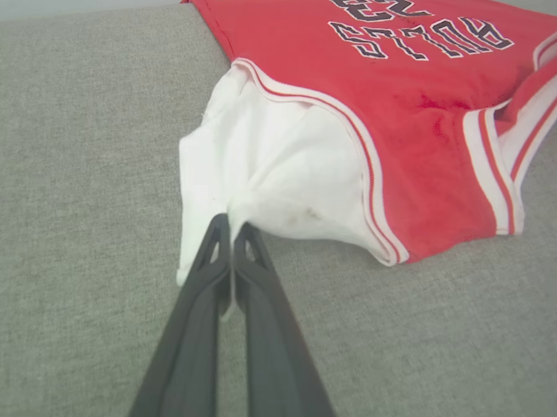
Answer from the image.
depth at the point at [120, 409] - 5 inches
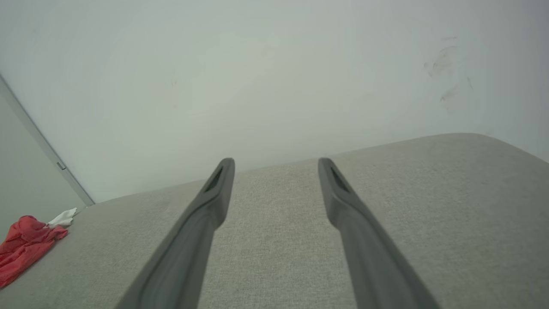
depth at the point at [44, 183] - 30 inches
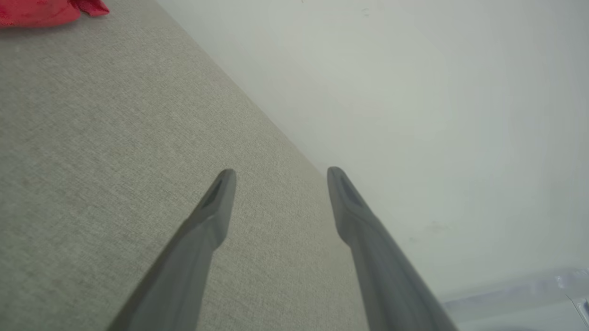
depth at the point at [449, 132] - 24 inches
